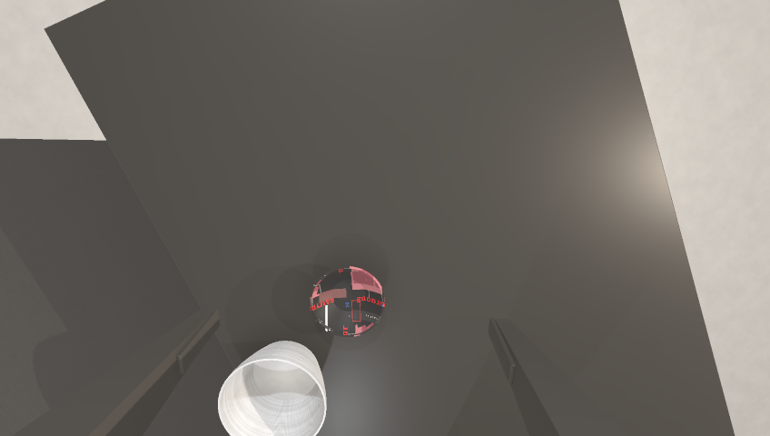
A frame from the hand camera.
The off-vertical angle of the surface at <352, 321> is 48°.
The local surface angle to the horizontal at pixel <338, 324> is 45°.
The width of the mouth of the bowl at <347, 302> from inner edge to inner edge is 9 cm.
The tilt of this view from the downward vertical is 11°.
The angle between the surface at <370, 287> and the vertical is 48°.
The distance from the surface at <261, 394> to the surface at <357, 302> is 18 cm.
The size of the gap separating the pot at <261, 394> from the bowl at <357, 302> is 4 cm.
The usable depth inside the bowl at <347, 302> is 2 cm.
